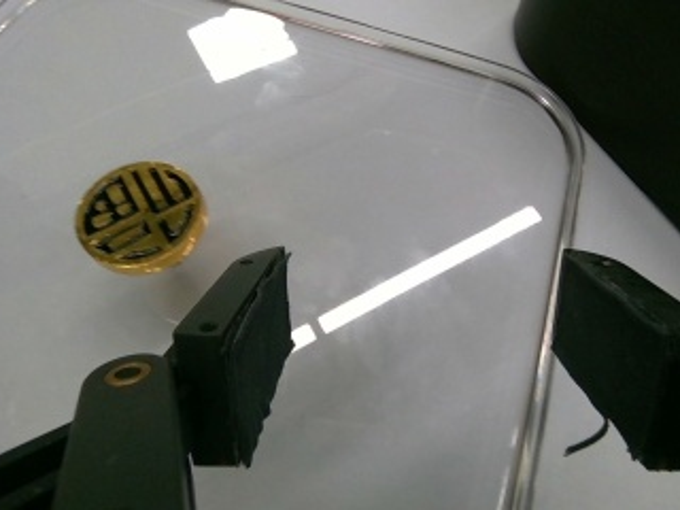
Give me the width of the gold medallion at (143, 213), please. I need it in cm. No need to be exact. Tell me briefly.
The estimated width of the gold medallion at (143, 213) is 3 centimeters.

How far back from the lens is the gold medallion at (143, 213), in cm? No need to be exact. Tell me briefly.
In camera coordinates, the gold medallion at (143, 213) has a depth of 12 centimeters.

